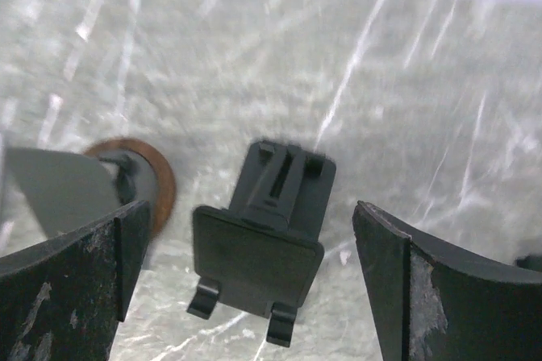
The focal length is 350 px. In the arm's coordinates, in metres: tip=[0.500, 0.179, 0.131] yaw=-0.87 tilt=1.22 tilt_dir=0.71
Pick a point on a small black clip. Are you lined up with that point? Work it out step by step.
Small black clip: at (255, 238)
Spot straight below the gripper: (255, 221)
Gap right in the image ≈ -0.001 m
Gap up in the image ≈ -0.007 m
Image right, in the arm's axes = (cos(yaw), sin(yaw)) = (cos(-0.87), sin(-0.87)) = (0.645, -0.764)
Image up, in the arm's axes = (-sin(yaw), cos(yaw)) = (0.764, 0.645)
Move = gap right · image right + gap up · image up = -0.001 · (0.645, -0.764) + (-0.007) · (0.764, 0.645) = (-0.006, -0.004) m
New position = tip + move = (0.500, 0.179) + (-0.006, -0.004) = (0.494, 0.175) m
Distance to move = √((-0.006)² + (-0.004)²) = 0.007 m
Lined up (within 0.02 m)? 0.007 < 0.02, so yes
